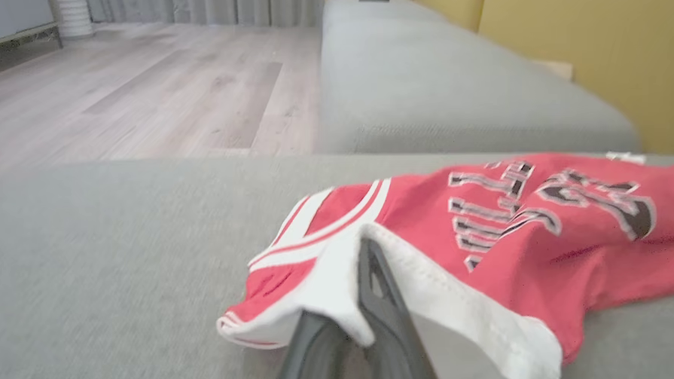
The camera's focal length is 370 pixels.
Is the point at 310,125 more distant from the camera than 2 feet? True or false?
true

From where the camera sits, does the point at 257,109 lie nearer than the point at 77,348? True or false?
false

Between the point at 199,62 and the point at 626,373, which is nearer the lens? Reply in plain English.
For the point at 626,373 versus the point at 199,62, closer to the camera is the point at 626,373.

How far are the point at 77,348 and the point at 310,125 from each other? Reply in plain English.
In the real scene, the point at 77,348 and the point at 310,125 are separated by 4.3 feet, point to point.

What's the depth to the point at 2,93? Reply in plain English.
In camera coordinates, the point at 2,93 has a depth of 5.6 feet.

How much distance separates the camera from the point at 126,122? Reply in plain English.
The point at 126,122 sits 4.7 feet from the camera.

